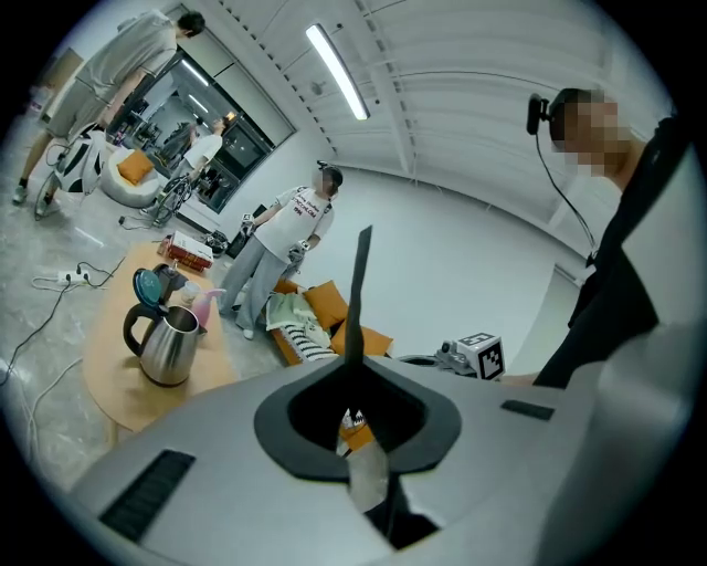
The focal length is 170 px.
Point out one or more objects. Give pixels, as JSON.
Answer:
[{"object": "teapot", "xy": [169, 345]}]

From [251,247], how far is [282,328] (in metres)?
0.724

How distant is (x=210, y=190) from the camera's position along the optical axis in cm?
220.1

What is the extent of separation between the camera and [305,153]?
267.4 centimetres

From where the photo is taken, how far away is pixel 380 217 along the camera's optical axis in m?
2.181

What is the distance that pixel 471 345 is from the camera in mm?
220

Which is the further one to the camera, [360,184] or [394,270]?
[360,184]

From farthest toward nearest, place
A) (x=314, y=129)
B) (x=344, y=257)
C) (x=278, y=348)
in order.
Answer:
(x=314, y=129) → (x=344, y=257) → (x=278, y=348)

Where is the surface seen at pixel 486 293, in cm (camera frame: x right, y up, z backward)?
(133.2, -16.6, -137.9)

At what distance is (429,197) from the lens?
1985 mm

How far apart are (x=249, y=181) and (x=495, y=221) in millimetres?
3675

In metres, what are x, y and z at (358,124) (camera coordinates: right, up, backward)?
(0.099, 2.315, -1.996)

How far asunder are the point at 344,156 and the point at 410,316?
3.234 meters

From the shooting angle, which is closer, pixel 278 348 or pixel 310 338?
pixel 310 338

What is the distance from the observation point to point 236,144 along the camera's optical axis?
81.47 inches

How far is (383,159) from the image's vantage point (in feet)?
7.749

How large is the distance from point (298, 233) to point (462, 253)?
1.659 meters

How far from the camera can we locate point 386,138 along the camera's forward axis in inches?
76.92
